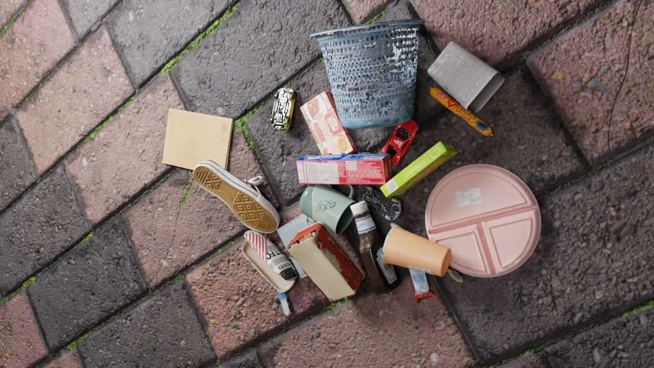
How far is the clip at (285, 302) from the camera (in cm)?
123.4
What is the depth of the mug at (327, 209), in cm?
114.4
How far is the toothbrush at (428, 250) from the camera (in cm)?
108.0
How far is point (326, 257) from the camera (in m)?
1.07
